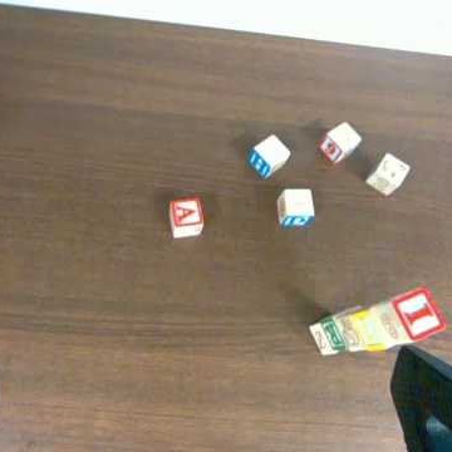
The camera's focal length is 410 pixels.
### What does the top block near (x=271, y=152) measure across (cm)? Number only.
4.0

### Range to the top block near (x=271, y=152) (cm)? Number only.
45.4

